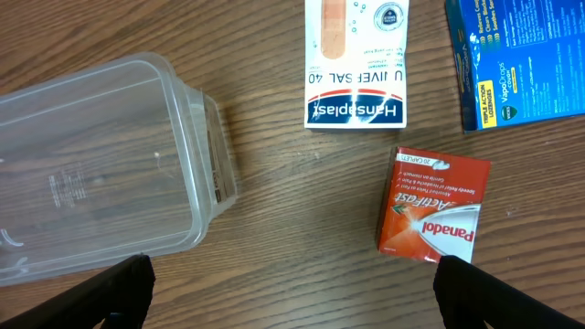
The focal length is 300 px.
### the depth at the blue cardboard carton at (516,59)? Tell me briefly.
Roughly 21.5 cm from the viewpoint.

### How far is the point at (539,188) from where the picture was taken? Tell me briefly.
Estimated at 24.5 cm.

### does the camera sit more than 20 cm from the point at (249,33)
Yes or no?
yes

### The point at (22,222) and the point at (26,92): which one is nearer to the camera? Tell me briefly.
The point at (26,92), by the look of it.

